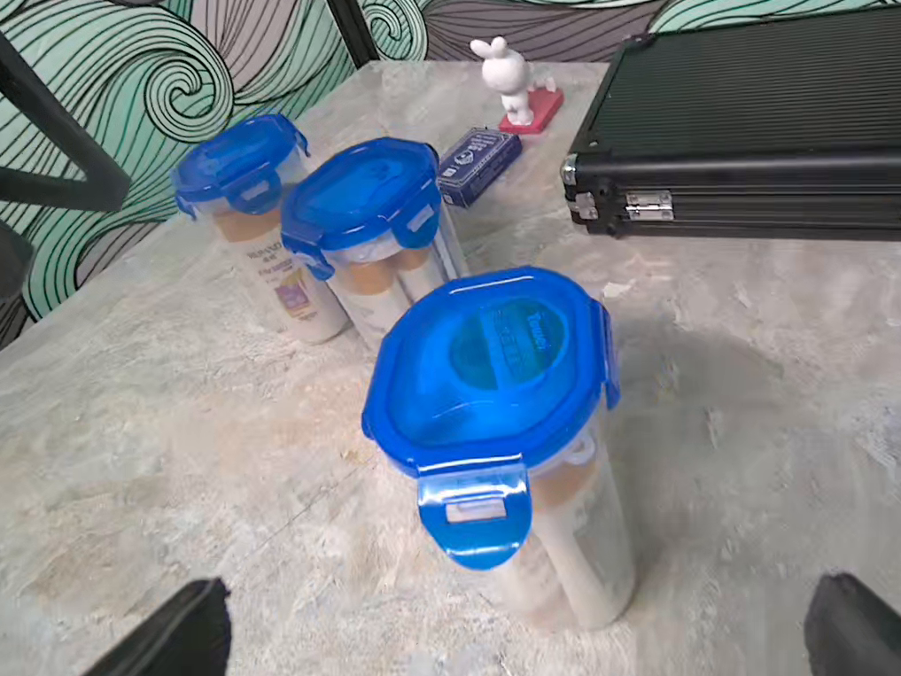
Question: How far off is the shut black ribbed briefcase from the hand's fingertips?
Answer: 39.2 cm

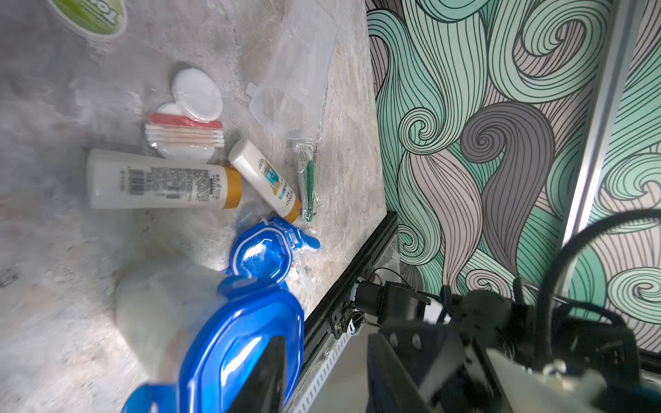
Question: How far off is the blue lid from the hand's fingertips?
Answer: 5.9 cm

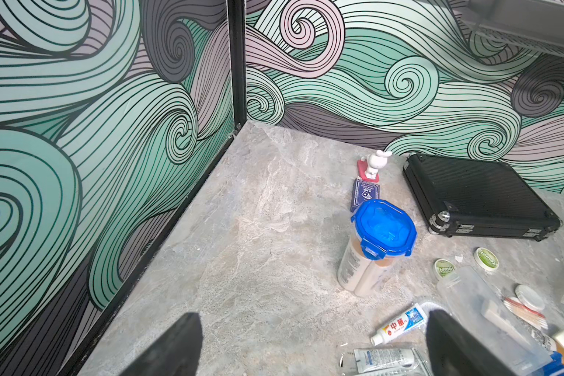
Question: How far off is the toothpaste tube from the hand's fingertips?
Answer: 35.5 cm

